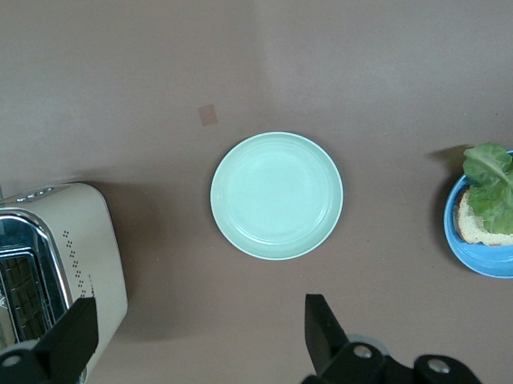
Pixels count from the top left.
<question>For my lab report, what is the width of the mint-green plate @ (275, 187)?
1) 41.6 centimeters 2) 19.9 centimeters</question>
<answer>2) 19.9 centimeters</answer>
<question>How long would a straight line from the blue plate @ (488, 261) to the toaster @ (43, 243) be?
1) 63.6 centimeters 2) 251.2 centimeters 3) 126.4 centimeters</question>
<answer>1) 63.6 centimeters</answer>
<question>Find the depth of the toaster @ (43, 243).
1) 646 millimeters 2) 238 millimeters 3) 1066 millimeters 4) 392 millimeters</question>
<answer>4) 392 millimeters</answer>
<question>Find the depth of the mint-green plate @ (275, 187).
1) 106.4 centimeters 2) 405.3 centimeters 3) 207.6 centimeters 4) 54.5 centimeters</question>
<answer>4) 54.5 centimeters</answer>
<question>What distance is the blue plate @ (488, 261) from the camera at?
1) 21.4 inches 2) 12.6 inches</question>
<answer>1) 21.4 inches</answer>
